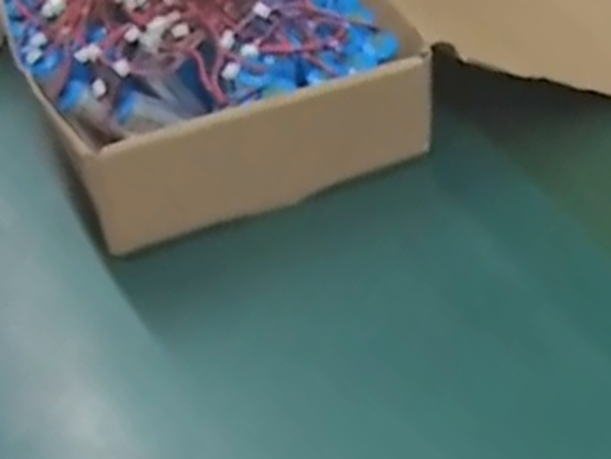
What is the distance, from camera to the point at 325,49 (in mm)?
578

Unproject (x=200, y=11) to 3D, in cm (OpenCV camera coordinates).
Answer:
(-5.3, -11.1, 59.1)

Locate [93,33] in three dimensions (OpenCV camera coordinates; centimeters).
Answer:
(-10.8, -10.1, 59.8)

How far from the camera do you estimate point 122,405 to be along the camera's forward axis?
1.714 ft

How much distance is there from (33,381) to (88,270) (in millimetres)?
68

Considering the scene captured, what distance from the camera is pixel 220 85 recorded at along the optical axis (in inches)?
22.04

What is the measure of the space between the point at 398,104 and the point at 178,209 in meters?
0.121

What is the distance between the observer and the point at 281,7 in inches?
23.27

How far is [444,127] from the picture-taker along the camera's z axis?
1.972 feet

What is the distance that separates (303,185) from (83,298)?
12.2 centimetres

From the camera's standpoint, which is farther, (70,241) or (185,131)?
(70,241)

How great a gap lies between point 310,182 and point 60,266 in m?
0.131

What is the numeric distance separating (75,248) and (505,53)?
0.247m

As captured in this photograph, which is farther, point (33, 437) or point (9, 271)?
point (9, 271)

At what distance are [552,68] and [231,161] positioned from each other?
18.9cm

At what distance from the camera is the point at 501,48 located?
0.618 metres

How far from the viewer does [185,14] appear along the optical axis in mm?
587

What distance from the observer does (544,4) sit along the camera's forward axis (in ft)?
2.198

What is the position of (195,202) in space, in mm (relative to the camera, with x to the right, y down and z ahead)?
(-54, -13, 574)

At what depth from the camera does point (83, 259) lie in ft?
1.920

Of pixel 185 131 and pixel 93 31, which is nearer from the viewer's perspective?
pixel 185 131
